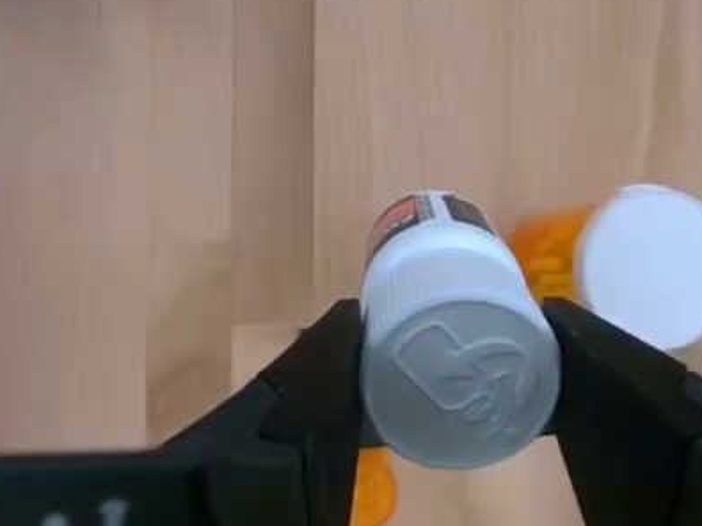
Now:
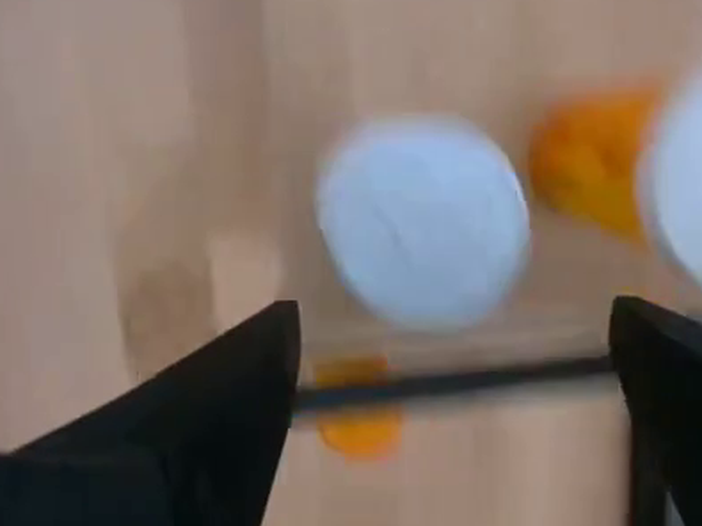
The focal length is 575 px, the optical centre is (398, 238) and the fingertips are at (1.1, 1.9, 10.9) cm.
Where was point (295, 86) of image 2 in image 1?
[328, 197]
